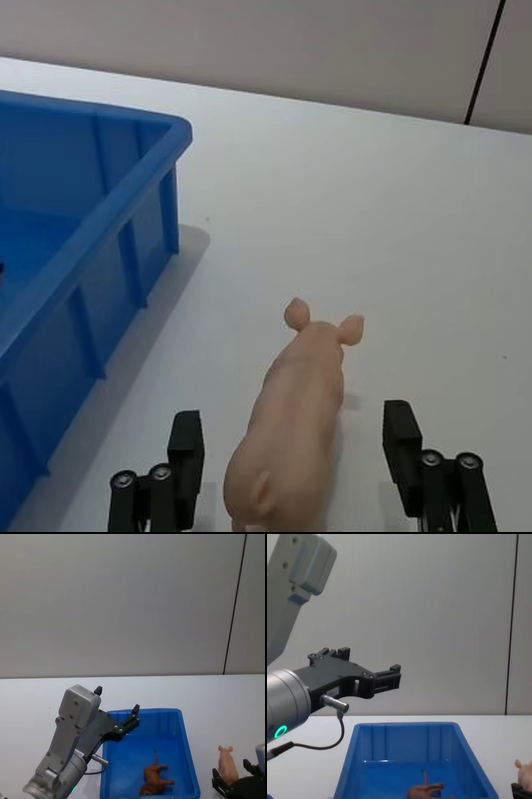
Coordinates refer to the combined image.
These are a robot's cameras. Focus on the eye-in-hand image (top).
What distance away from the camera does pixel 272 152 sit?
0.399 meters

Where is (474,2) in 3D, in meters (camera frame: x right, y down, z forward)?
(0.162, -0.205, 0.414)

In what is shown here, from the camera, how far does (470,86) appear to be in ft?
1.488

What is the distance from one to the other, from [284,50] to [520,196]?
23.8 cm

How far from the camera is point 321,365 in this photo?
180 millimetres

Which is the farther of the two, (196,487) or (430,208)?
(430,208)

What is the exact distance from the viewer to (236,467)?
0.149m

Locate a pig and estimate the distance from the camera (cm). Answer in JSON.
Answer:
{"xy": [306, 369], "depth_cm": 17.7}

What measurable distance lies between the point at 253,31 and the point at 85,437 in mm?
381

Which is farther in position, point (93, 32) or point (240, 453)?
point (93, 32)

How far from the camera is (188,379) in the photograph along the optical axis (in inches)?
9.11

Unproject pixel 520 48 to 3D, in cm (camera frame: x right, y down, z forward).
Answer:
(20.4, -17.4, 42.6)

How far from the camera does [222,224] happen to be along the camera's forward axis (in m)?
0.324

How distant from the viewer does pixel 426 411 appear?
0.731ft

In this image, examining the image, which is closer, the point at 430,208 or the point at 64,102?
the point at 64,102

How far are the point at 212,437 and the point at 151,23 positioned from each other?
15.84 inches

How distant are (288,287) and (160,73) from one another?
32.1 centimetres

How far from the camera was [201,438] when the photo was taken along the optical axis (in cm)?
16.2
